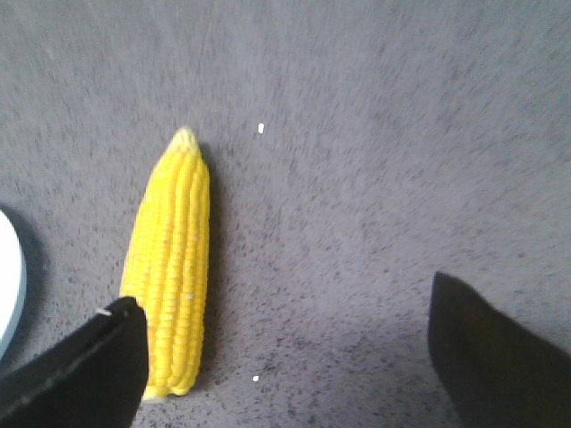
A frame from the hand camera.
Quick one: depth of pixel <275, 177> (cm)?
approx. 33.3 centimeters

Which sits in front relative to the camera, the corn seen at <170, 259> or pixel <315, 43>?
the corn seen at <170, 259>

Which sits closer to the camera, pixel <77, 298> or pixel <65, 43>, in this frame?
pixel <77, 298>

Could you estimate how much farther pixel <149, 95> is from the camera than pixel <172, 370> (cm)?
approx. 15.8 centimeters

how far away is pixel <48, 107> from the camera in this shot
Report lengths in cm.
approx. 39.6 centimeters

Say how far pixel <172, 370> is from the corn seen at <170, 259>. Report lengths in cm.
approx. 6.0 centimeters

